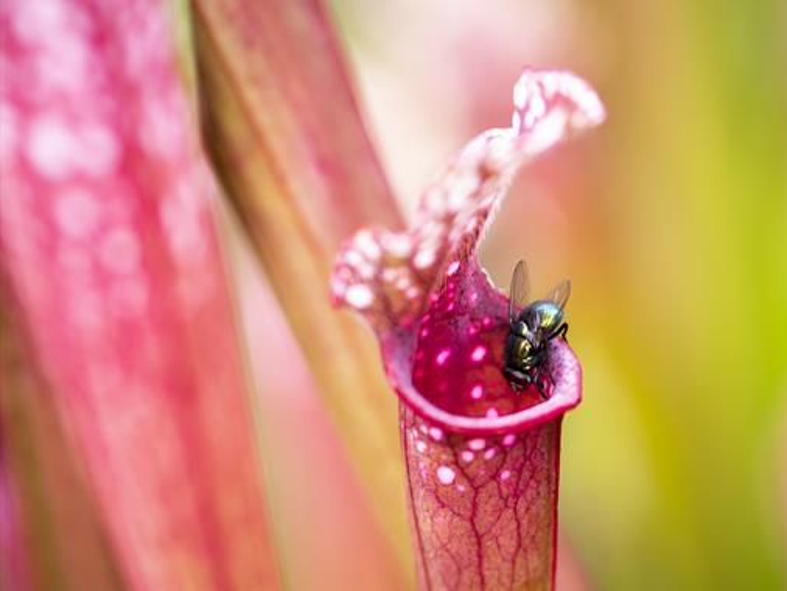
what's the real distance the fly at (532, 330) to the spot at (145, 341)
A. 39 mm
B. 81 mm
A
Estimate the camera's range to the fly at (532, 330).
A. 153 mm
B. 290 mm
A
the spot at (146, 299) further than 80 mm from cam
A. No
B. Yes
B
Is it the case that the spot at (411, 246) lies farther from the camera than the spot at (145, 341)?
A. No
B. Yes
A
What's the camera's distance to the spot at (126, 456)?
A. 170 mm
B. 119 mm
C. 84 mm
A
